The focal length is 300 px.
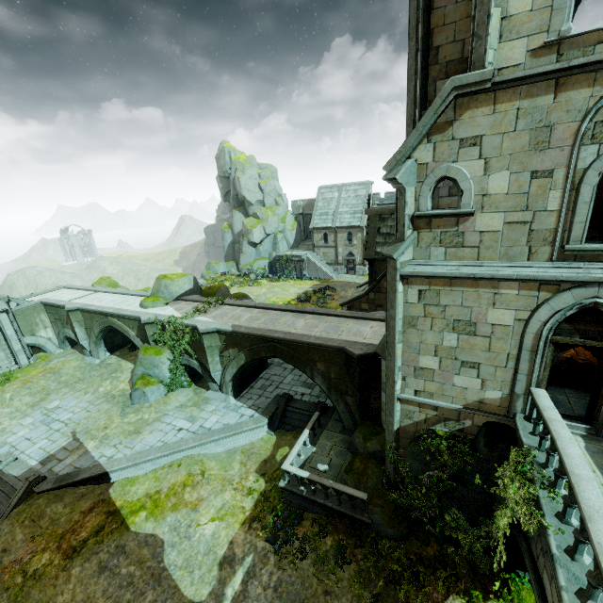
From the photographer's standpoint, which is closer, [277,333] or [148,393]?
[277,333]

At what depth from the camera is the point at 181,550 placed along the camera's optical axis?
40.0ft

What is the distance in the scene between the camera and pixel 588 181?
6.89 meters

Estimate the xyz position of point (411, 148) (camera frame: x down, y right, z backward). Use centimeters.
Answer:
(-405, 291, -798)

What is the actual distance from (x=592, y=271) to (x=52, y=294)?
38.0 metres

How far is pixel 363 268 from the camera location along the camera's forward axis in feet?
150

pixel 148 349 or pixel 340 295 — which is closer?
pixel 148 349

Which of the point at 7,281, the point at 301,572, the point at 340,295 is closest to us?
the point at 301,572

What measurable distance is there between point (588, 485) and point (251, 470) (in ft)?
44.4

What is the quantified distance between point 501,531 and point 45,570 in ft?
53.3

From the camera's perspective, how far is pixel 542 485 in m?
6.42

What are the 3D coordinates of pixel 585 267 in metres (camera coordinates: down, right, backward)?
(-0.83, 6.88, -7.30)

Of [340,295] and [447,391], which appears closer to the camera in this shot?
[447,391]

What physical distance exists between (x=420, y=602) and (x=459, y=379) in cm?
721

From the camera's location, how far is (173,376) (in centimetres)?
1997

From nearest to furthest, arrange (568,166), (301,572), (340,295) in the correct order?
(568,166) → (301,572) → (340,295)

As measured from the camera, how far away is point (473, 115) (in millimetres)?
7367

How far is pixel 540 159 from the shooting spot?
7.10 meters

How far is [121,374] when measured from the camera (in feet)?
75.9

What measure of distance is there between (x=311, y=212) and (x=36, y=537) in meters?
48.3

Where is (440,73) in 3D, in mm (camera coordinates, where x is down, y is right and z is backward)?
(-6998, 4256, -9234)

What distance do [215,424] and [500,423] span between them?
13.8 m

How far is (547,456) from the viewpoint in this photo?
684cm
